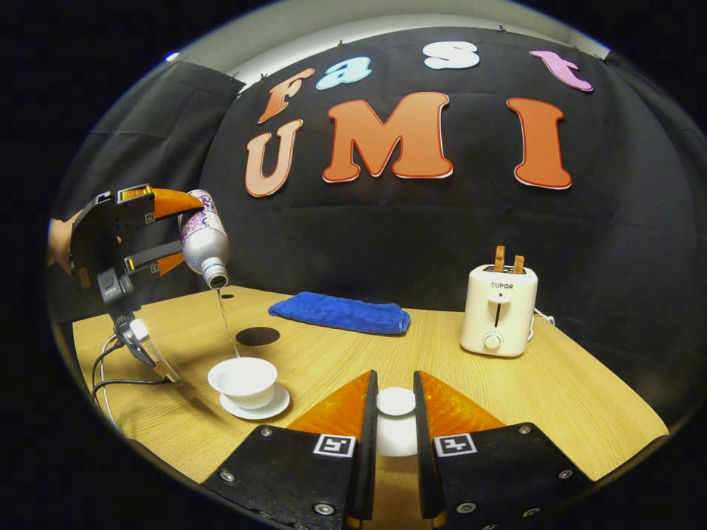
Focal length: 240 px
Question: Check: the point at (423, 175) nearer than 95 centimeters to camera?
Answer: Yes.

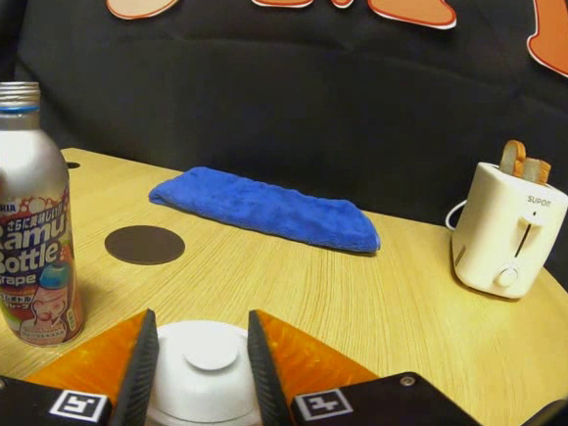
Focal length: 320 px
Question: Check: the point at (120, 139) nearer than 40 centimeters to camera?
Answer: No.

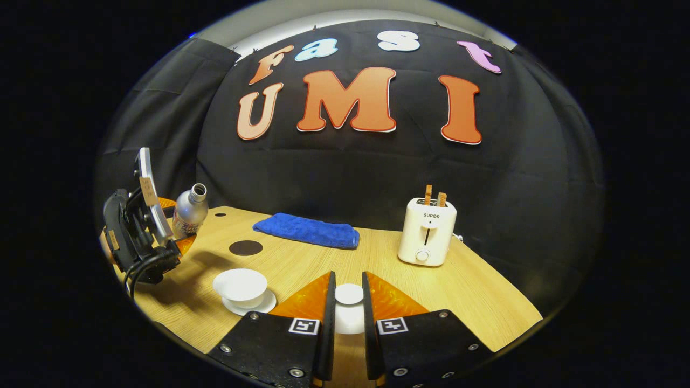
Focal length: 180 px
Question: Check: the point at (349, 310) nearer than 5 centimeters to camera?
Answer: No.

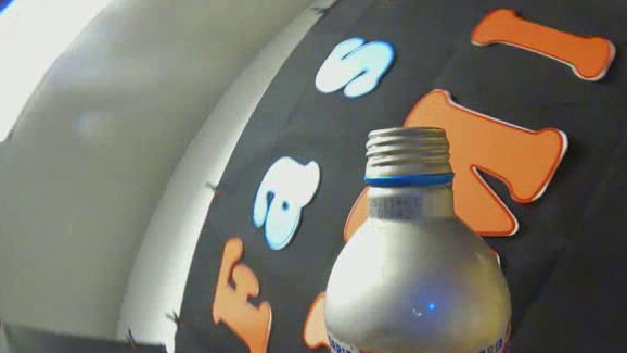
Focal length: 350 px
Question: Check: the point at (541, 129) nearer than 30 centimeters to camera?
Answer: No.

